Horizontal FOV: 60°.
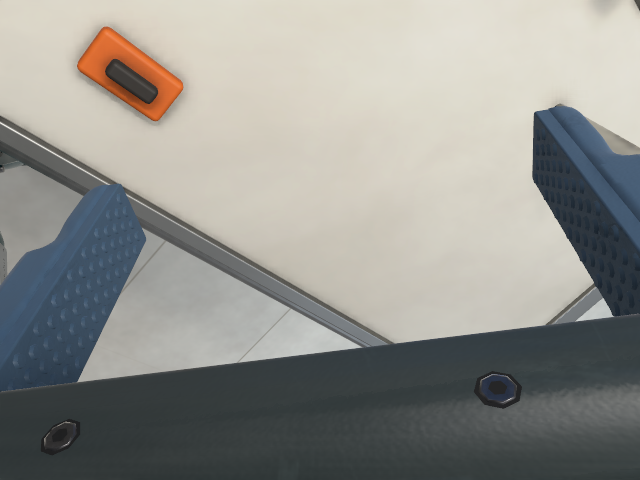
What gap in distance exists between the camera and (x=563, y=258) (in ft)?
2.86

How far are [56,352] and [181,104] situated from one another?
1.616 feet

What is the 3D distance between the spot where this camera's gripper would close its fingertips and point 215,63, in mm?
449

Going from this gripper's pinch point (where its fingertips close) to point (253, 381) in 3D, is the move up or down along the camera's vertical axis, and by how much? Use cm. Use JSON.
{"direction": "down", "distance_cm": 3.3}

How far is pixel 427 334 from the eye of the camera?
2.894 ft

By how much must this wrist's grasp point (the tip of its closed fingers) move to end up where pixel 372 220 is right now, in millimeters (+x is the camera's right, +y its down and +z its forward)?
(68, -9, 572)

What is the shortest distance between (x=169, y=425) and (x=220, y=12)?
53.3cm

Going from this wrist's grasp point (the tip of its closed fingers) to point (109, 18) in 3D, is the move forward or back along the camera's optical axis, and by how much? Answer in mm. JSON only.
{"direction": "forward", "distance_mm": 356}

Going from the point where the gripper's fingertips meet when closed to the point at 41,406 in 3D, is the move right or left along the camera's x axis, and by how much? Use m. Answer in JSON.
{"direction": "left", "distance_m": 0.036}

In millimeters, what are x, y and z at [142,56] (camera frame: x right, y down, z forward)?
(-169, -175, 524)

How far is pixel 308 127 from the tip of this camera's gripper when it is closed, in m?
0.49

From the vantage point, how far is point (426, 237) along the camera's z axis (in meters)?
0.77

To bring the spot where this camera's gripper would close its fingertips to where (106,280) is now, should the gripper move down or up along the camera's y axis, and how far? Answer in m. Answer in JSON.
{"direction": "down", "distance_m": 0.027}

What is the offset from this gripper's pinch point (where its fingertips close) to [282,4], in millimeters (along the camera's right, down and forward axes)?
(-38, -216, 392)

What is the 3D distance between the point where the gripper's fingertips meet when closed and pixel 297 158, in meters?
0.50

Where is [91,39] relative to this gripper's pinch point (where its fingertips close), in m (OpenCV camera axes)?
(-0.214, -0.170, 0.362)

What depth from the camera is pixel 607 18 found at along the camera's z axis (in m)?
0.65

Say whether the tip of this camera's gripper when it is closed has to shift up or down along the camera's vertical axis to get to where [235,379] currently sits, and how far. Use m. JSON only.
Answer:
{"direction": "down", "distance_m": 0.033}

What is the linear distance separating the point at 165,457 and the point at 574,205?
0.319ft

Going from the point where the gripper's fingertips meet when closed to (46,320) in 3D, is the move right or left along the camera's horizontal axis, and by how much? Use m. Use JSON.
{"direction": "left", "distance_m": 0.057}
